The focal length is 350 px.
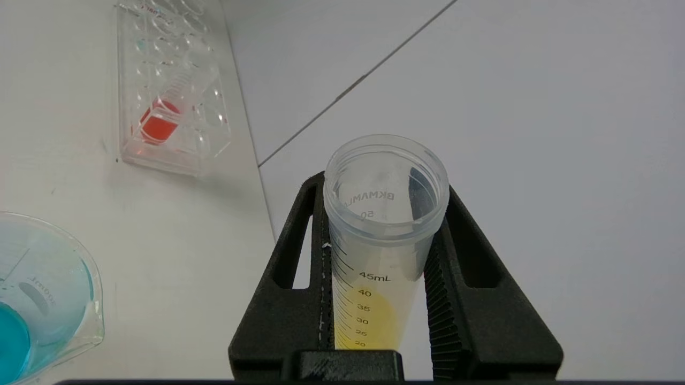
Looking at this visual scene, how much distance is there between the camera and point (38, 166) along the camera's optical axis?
27.4cm

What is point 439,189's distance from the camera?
0.10 m

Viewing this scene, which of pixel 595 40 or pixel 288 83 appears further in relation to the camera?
pixel 288 83

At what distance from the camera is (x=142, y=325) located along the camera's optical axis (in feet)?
0.90

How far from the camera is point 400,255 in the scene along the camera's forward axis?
9.6cm

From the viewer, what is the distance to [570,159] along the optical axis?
254 mm

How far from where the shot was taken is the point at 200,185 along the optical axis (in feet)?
1.30

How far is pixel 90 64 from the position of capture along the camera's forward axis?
0.36 metres

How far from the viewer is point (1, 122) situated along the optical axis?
0.27m

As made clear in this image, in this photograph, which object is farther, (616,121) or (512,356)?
(616,121)

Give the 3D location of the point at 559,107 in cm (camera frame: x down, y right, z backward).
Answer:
(-6.9, 16.4, -26.4)

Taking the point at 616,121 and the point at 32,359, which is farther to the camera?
the point at 616,121

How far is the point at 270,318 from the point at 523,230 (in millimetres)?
243

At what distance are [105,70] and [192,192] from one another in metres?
0.16

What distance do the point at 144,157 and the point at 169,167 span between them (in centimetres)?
2.8

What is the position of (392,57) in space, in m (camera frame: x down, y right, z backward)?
(-0.148, 0.050, -0.369)

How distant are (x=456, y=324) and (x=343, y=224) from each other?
0.120 feet
